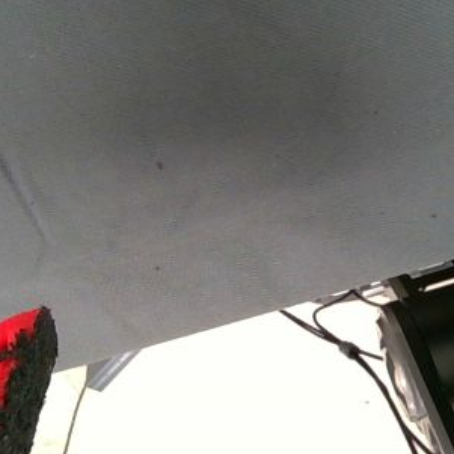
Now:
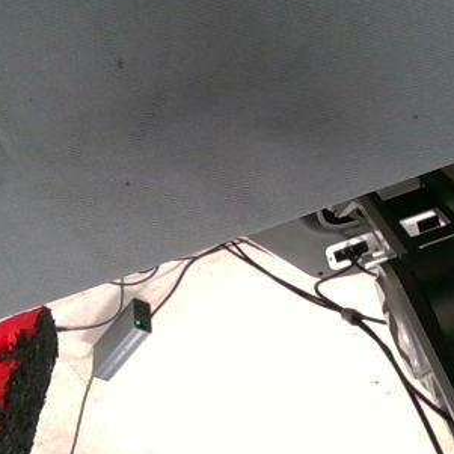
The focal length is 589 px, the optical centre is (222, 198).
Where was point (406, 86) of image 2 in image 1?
[427, 190]
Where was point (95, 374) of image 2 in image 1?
[88, 385]
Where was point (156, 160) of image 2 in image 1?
[186, 249]
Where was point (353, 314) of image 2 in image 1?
[351, 348]
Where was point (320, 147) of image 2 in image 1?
[342, 240]
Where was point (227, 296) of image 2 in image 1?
hidden
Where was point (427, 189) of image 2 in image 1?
hidden
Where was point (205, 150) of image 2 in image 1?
[234, 241]
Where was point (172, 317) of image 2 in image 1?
hidden
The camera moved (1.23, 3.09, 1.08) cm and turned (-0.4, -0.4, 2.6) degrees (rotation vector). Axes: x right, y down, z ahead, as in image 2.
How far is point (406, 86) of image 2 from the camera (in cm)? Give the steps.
In image 1: (427, 190)
Lens distortion: small
Without the rotation = (427, 190) rotated by (0.4, 0.4, -2.6) degrees = (431, 176)
Shift in y = 176 - 86 = 90 px
Pixels from centre = 176 - 198 = -22 px
Depth = (focal length * move down - pixels from centre * move ahead) / shift = (589 * 3.09 - (-22) * 1.08) / 90 = (1820.01 - (-23.76)) / 90 = 1843.77 / 90 = 20.5 cm
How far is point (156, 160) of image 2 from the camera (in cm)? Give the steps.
In image 1: (186, 249)
Lens distortion: small
Without the rotation = (186, 249) rotated by (0.4, 0.4, -2.6) degrees = (192, 246)
Shift in y = 246 - 160 = 86 px
Pixels from centre = 246 - 198 = 48 px
Depth = (focal length * move down - pixels from centre * move ahead) / shift = (589 * 3.09 - 48 * 1.08) / 86 = (1820.01 - 51.84) / 86 = 1768.17 / 86 = 20.6 cm
